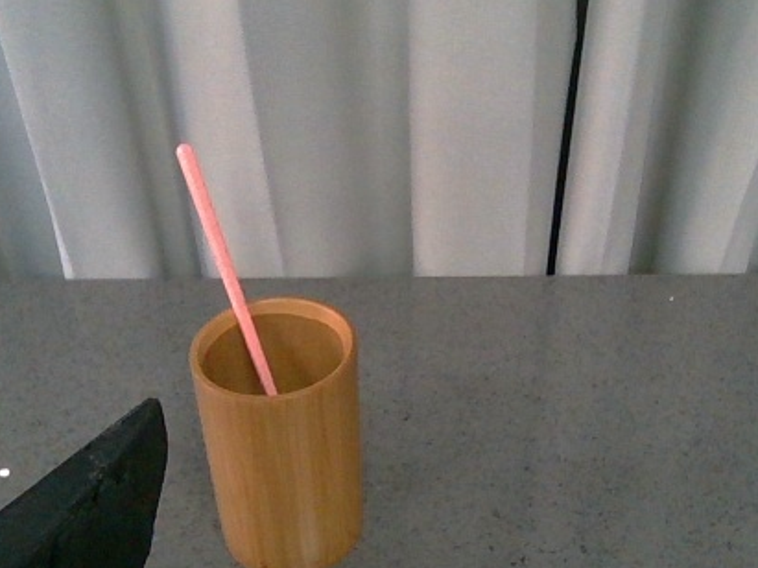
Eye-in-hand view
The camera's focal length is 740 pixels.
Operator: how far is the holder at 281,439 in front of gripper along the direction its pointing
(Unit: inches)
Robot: 6.9 inches
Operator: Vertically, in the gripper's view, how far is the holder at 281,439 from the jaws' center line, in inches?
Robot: Down 6.8 inches
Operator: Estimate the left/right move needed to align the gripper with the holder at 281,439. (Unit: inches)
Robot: Left 2.4 inches
